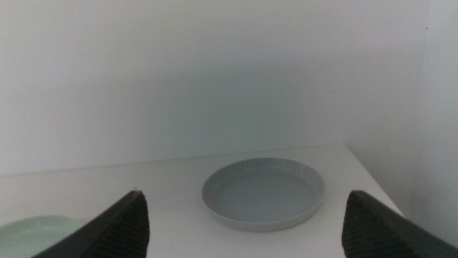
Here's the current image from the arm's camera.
- forward distance from the gripper tips along the gripper's axis to the light grey bowl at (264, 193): 0.343 metres
- the light grey bowl side-to-side offset relative to the gripper: right by 0.050 metres
